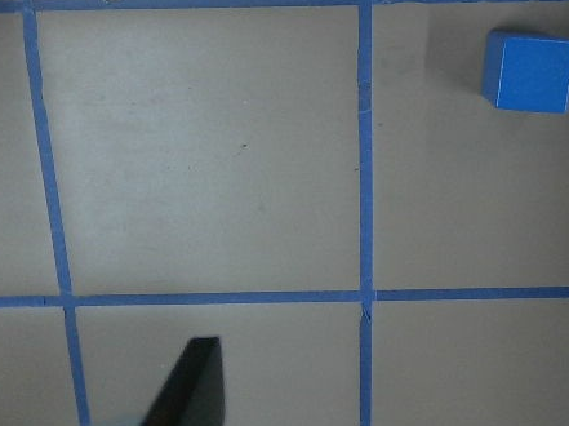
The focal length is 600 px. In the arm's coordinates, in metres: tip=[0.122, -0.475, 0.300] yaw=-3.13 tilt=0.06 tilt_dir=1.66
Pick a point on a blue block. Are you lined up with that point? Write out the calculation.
Blue block: at (529, 66)
Spot straight below the gripper: (370, 136)
Offset right in the image ≈ 0.106 m
Offset up in the image ≈ 0.055 m
Image right, in the arm's axes = (cos(yaw), sin(yaw)) = (cos(-3.13), sin(-3.13)) = (-1.000, -0.012)
Image up, in the arm's axes = (-sin(yaw), cos(yaw)) = (0.012, -1.000)
Move = offset right × image right + offset up × image up = 0.106 × (-1.000, -0.012) + 0.055 × (0.012, -1.000) = (-0.105, -0.056) m
Target = tip + move = (0.122, -0.475) + (-0.105, -0.056) = (0.017, -0.531) m
Length of the move = √((-0.105)² + (-0.056)²) = 0.119 m
Lined up (within 0.02 m)? 0.119 ≥ 0.02, so no
